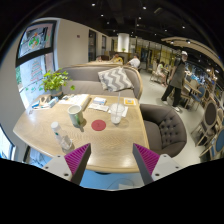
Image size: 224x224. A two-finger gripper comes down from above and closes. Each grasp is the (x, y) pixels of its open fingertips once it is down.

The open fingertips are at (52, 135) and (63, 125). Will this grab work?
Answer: Yes

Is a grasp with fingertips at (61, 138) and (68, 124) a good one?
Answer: No

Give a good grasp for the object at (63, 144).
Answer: [[51, 136], [64, 123]]

